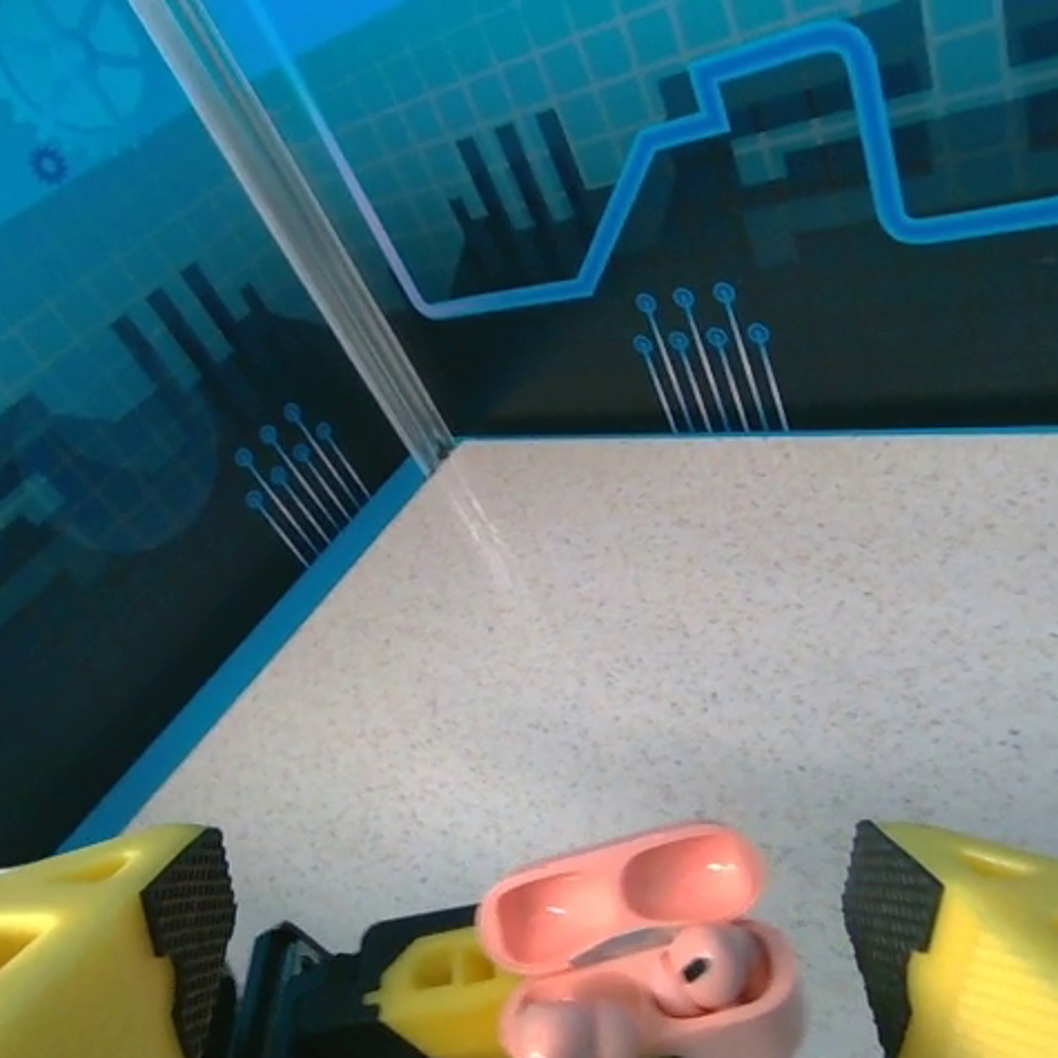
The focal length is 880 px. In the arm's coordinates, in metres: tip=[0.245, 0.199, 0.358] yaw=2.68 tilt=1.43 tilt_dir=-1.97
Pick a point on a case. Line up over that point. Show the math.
Case: pixel (644, 970)
Where the gripper would land: below the image
Gap right in the image ≈ -0.016 m
Gap up in the image ≈ 0.036 m
Image right, in the arm's axes = (cos(yaw), sin(yaw)) = (cos(2.68), sin(2.68)) = (-0.895, 0.445)
Image up, in the arm's axes = (-sin(yaw), cos(yaw)) = (-0.445, -0.895)
Move = gap right * image right + gap up * image up = -0.016 * (-0.895, 0.445) + 0.036 * (-0.445, -0.895) = (-0.002, -0.039) m
Goal = tip + move = (0.245, 0.199) + (-0.002, -0.039) = (0.243, 0.160) m
Length of the move = sqrt((-0.002)^2 + (-0.039)^2) = 0.039 m
Lined up before moving (within 0.02 m)? 0.039 >= 0.02, so no
